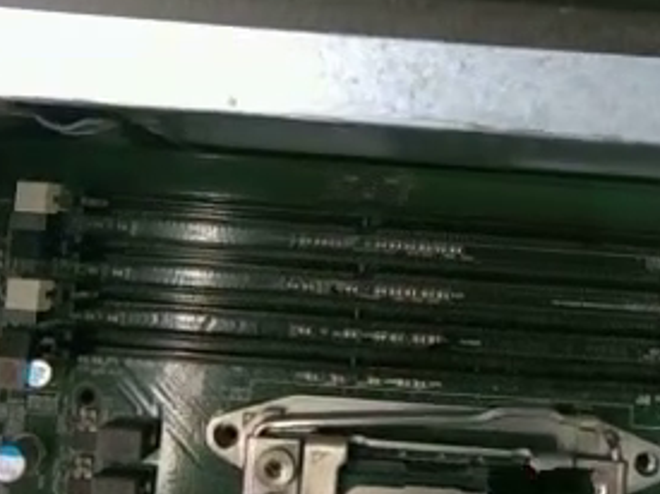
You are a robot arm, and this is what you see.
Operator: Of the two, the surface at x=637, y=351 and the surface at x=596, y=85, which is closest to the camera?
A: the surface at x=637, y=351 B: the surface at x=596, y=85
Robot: B: the surface at x=596, y=85
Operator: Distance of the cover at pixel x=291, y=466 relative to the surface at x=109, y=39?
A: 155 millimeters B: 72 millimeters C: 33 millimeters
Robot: A: 155 millimeters
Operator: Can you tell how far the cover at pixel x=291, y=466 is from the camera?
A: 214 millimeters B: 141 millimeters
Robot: A: 214 millimeters
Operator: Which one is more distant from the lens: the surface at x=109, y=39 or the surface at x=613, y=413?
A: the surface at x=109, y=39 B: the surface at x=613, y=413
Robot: B: the surface at x=613, y=413
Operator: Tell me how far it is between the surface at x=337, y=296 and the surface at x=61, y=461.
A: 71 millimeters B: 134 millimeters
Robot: A: 71 millimeters
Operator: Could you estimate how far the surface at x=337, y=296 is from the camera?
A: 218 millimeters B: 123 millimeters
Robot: A: 218 millimeters
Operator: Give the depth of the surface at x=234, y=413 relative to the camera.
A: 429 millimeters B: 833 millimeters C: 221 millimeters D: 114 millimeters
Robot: C: 221 millimeters
